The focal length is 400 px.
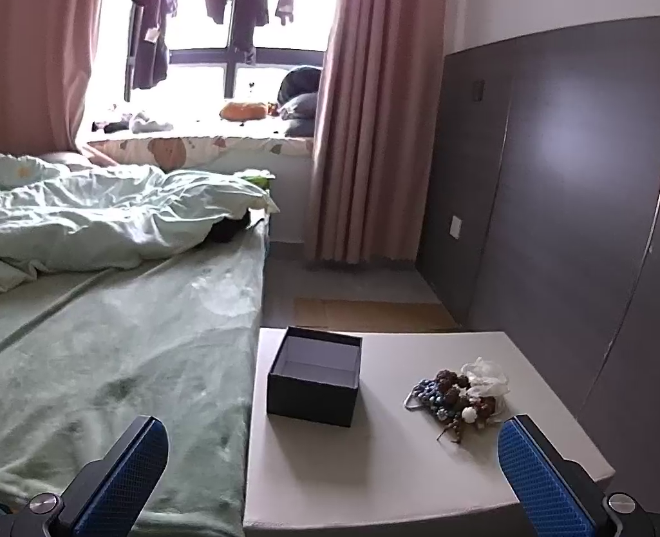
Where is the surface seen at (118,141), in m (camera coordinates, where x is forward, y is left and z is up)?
(1.746, 1.072, 0.667)

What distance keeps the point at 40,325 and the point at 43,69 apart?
5.625ft

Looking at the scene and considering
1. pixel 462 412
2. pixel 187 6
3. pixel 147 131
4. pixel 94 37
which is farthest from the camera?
pixel 187 6

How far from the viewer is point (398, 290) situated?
1853 mm

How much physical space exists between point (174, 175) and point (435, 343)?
1040mm

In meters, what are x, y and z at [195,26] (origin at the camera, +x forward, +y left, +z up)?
(2.296, 0.929, 1.713)

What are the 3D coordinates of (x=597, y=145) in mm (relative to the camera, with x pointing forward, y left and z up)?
(793, -661, 322)

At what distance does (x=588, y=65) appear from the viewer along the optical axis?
0.785m

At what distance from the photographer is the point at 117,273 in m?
0.750

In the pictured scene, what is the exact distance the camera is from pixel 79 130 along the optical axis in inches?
62.18

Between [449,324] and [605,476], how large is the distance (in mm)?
1250

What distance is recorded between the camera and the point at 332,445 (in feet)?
1.301

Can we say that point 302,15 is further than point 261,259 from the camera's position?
Yes

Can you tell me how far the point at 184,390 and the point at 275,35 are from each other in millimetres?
2646

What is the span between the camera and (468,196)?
1.522 m

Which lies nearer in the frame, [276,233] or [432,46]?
[432,46]

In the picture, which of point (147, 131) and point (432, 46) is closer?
point (432, 46)

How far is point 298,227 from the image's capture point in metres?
2.022

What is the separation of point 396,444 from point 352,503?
102 millimetres

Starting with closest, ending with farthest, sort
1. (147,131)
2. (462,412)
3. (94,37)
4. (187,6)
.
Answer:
1. (462,412)
2. (94,37)
3. (147,131)
4. (187,6)

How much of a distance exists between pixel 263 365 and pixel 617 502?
49.3cm

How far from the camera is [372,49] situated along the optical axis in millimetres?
1582

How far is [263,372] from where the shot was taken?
50.5cm
